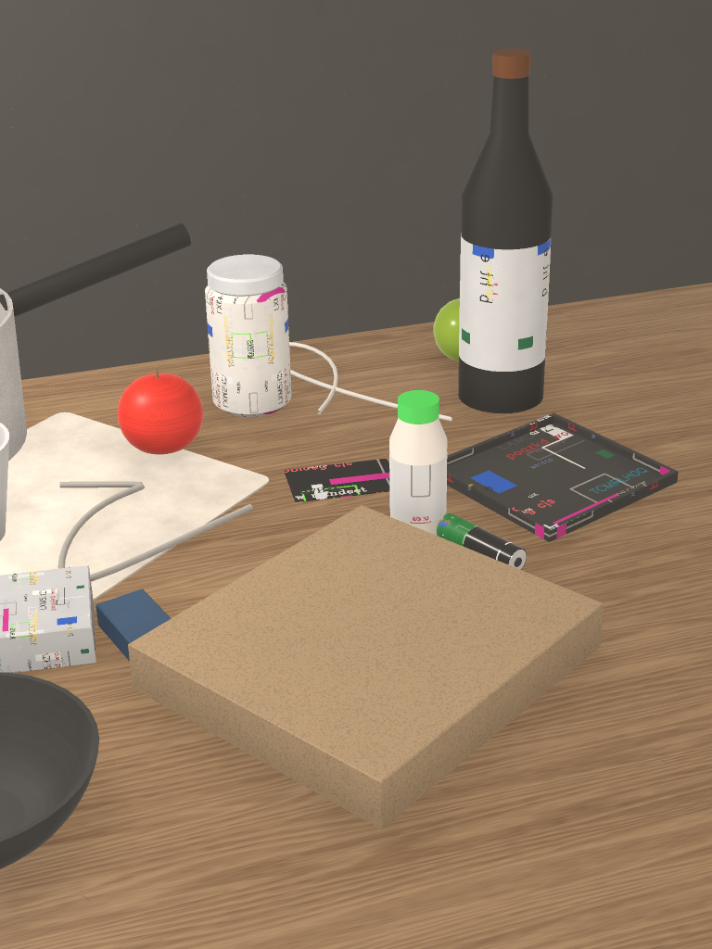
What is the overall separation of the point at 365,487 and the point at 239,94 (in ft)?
2.05

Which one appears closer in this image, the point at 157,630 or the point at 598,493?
the point at 157,630

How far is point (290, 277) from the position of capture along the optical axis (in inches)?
67.00

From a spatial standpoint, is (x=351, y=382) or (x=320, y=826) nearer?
(x=320, y=826)

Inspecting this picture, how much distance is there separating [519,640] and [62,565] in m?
0.35

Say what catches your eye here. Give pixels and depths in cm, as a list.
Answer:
- jar (248,335): 122.2 cm
- bottle (505,254): 119.3 cm

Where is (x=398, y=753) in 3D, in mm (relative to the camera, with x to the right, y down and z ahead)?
(24, 156, 808)

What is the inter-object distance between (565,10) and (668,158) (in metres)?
0.24

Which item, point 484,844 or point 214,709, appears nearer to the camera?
point 484,844

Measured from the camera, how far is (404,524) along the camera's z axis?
103.0cm

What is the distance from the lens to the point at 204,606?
3.090ft

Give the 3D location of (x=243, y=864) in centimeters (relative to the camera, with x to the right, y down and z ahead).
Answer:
(-6.1, 21.1, 78.4)

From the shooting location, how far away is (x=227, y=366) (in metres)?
1.24

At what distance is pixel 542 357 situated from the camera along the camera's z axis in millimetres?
1259

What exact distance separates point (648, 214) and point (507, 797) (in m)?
1.14

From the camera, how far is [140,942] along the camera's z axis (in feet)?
2.41

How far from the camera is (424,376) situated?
1.33 meters

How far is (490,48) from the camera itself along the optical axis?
1.65 meters
